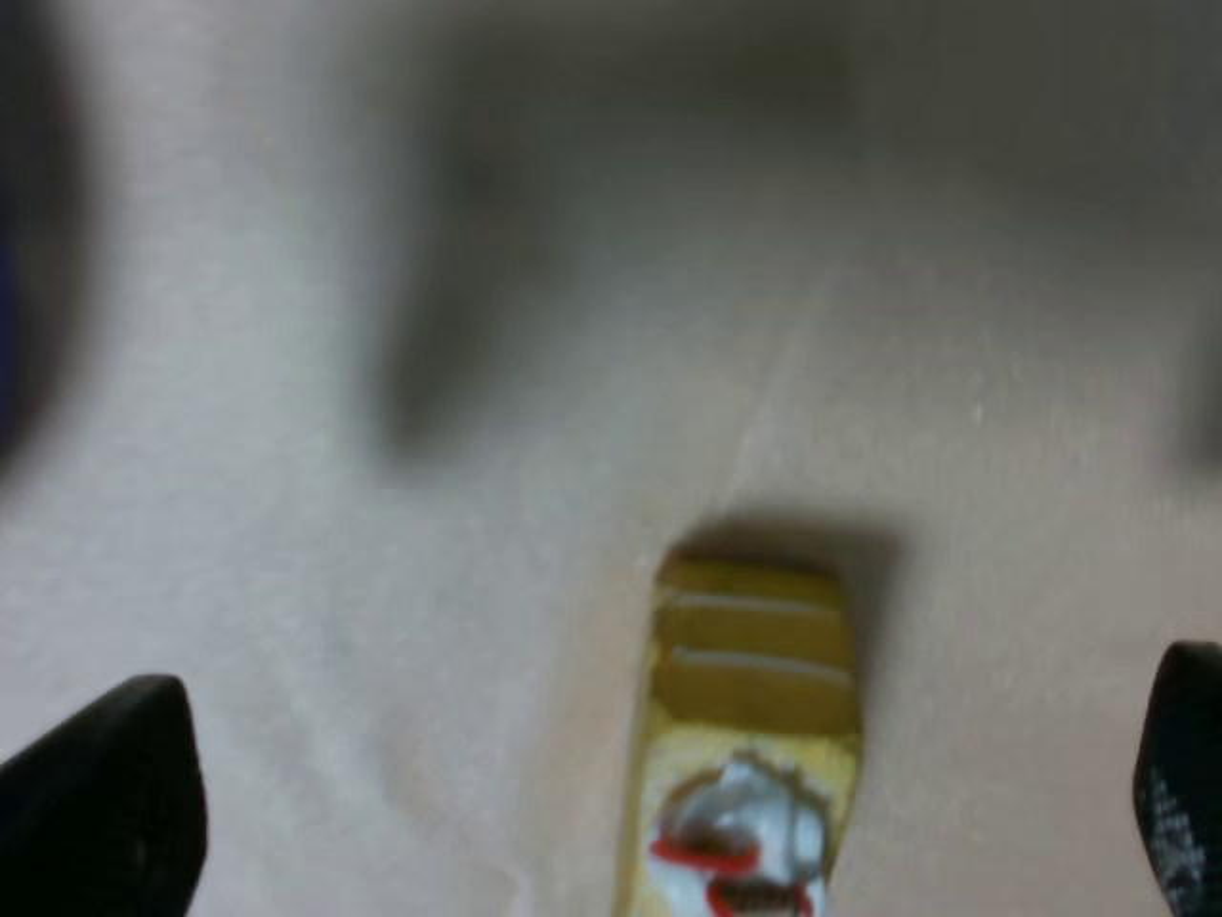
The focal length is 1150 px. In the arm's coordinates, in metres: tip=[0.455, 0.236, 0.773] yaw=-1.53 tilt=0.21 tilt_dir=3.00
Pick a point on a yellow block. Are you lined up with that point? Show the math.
Yellow block: at (751, 671)
Spot straight below the gripper: (654, 632)
Gap right in the picture ~ 0.012 m
Gap up in the picture ~ -0.004 m
Picture right, in the arm's axes = (cos(yaw), sin(yaw)) = (cos(-1.53), sin(-1.53)) = (0.041, -0.999)
Picture up, in the arm's axes = (-sin(yaw), cos(yaw)) = (0.999, 0.041)
Move = gap right * picture right + gap up * picture up = 0.012 * (0.041, -0.999) + (-0.004) * (0.999, 0.041) = (-0.004, -0.012) m
New position = tip + move = (0.455, 0.236) + (-0.004, -0.012) = (0.451, 0.224) m
Length of the move = sqrt((-0.004)**2 + (-0.012)**2) = 0.013 m
Lined up (within 0.02 m)? 0.013 < 0.02, so yes
